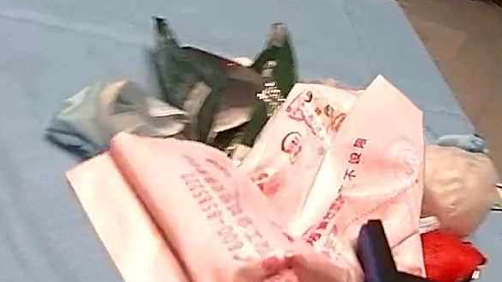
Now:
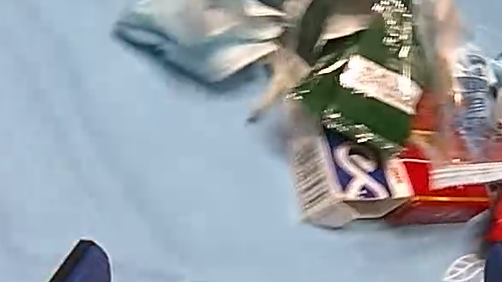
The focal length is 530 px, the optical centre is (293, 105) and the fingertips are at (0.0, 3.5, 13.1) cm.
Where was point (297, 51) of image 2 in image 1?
[197, 142]
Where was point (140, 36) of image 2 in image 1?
[65, 139]
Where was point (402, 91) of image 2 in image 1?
[281, 171]
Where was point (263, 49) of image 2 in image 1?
[165, 143]
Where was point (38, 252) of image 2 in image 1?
out of view
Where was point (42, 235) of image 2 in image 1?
out of view
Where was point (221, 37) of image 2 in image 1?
[128, 137]
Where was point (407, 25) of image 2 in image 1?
[285, 113]
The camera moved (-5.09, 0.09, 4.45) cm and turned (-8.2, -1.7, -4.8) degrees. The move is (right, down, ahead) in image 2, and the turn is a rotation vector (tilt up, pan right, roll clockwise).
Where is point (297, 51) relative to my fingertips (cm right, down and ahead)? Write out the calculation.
Same point in image 1: (197, 142)
Lens distortion: small
Without the rotation = (197, 142) rotated by (8.2, 1.7, 4.8) degrees = (213, 59)
Shift in x = 213 - 297 = -84 px
Pixels from centre = 213 - 293 = -80 px
Depth = (focal length · move right - pixels from centre · move ahead) / shift = (530 · (-5.09) - (-80) · 4.45) / (-84) = (-2697.7 - (-356)) / (-84) = -2341.7 / (-84) = 27.9 cm
Right of the camera = (x - centre x) · depth / focal length = (297 - 293) · 27.9 / 530 = 0.2 cm
Down from the camera = (y - centre y) · depth / focal length = (51 - 105) · 27.9 / 530 = -2.8 cm
Offset = (right, down, depth) - fingertips = (0.2, -2.8, 27.9) - (0.0, 3.5, 13.1) = (0.2, -6.3, 14.8) cm
Between the fingers? no
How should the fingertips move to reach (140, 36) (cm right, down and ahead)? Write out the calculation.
Same point in image 1: (65, 139)
Lens distortion: too large to triangulate
Depth ≈ 25.8 cm
Right of the camera ≈ -7.7 cm
Down from the camera ≈ -3.5 cm
Offset = (right, down, depth) - fingertips = (-7.7, -3.5, 25.8) - (0.0, 3.5, 13.1) = (-7.7, -7.0, 12.7) cm
Between the fingers? no
